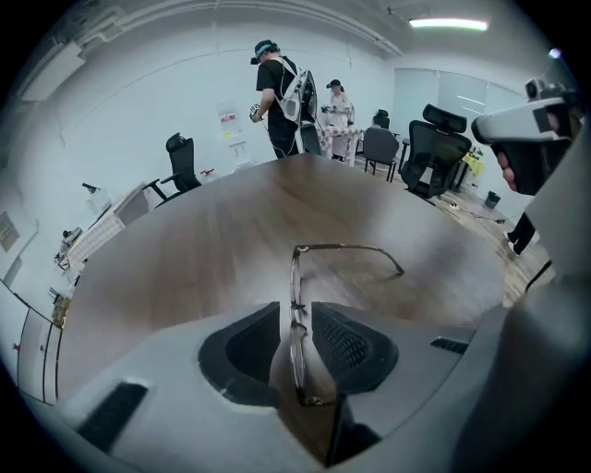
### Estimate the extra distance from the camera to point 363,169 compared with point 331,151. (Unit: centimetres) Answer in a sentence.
It's 58.6 cm deeper.

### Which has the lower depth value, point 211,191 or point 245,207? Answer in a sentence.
Pretty sure it's point 245,207.

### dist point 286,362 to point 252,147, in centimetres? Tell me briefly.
Roughly 234.2 cm.

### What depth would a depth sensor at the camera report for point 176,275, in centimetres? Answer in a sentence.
I'd estimate 19.7 cm.

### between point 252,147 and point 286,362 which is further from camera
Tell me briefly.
Point 252,147.

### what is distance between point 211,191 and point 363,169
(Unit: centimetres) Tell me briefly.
Close to 260.0 cm.

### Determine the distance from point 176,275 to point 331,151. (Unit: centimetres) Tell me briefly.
Approximately 200.2 cm.

